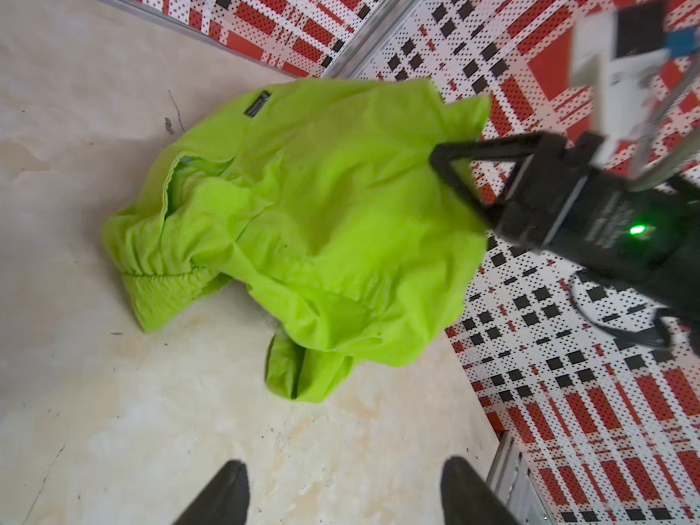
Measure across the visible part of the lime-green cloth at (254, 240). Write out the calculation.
Physical size: about 27.8 cm
Edges: (103, 240), (485, 240)
Size in pixels = 485 - 103 = 382 px
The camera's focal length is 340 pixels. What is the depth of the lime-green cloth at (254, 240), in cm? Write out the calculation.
Depth = focal length * physical size / size in pixels = 340 * 27.8 / 382 = 24.7 cm
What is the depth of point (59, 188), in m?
0.259
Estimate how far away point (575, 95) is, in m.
0.495
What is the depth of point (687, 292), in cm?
18.4
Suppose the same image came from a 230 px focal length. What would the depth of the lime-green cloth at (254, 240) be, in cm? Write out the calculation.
Depth = focal length * physical size / size in pixels = 230 * 27.8 / 382 = 16.7 cm
